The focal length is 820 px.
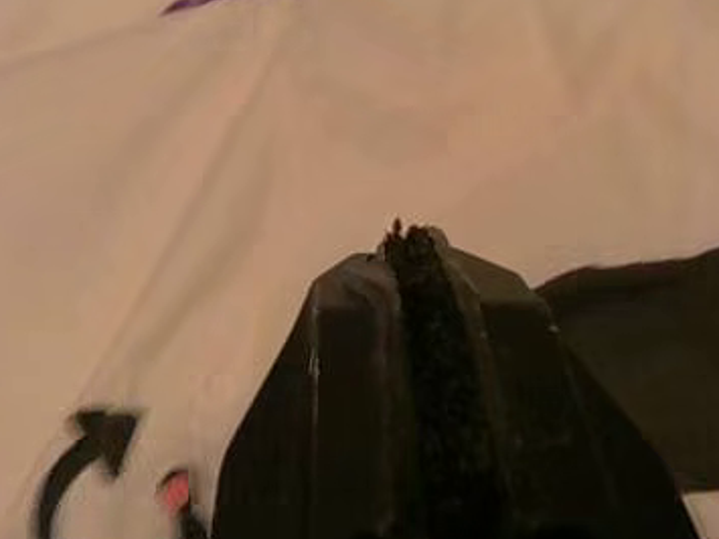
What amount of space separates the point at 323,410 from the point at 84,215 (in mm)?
171

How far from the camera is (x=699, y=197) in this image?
188mm

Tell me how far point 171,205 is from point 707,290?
0.133 metres

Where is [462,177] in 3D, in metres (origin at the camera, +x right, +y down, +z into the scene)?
(0.025, -0.023, 0.204)

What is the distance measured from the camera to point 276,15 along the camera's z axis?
9.65 inches

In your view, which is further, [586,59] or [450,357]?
[586,59]

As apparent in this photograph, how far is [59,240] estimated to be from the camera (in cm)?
22.0

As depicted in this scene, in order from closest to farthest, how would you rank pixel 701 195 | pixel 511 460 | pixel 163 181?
pixel 511 460, pixel 701 195, pixel 163 181

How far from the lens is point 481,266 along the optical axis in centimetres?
9.0

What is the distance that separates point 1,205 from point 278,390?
180 millimetres

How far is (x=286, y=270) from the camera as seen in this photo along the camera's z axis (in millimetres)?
204

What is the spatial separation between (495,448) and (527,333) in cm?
1.4

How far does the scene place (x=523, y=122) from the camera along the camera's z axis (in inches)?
8.14

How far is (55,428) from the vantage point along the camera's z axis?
0.203m

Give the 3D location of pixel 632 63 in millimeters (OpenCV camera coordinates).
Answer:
(69, -52, 208)

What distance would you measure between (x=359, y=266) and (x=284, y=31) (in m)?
0.163

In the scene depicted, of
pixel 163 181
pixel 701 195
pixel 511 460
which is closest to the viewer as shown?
pixel 511 460

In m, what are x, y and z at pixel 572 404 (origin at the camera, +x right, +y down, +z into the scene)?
(0.018, 0.011, 0.071)

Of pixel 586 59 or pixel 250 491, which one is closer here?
pixel 250 491

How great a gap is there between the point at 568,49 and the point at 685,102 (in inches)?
1.29

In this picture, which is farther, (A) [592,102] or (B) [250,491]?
(A) [592,102]

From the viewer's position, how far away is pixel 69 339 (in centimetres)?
21.0

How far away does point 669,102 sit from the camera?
0.201 m
